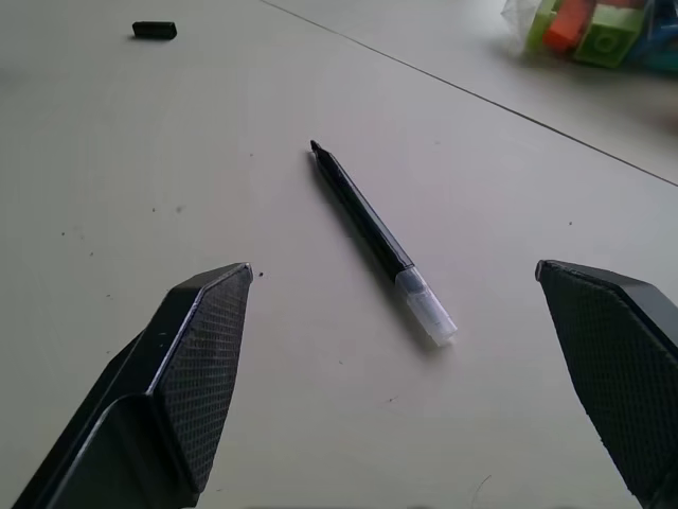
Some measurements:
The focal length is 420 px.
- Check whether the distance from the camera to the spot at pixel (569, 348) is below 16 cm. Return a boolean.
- true
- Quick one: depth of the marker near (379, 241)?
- 18.1 cm
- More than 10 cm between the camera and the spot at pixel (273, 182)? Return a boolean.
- true
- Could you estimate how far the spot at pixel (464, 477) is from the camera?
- 12.2 cm
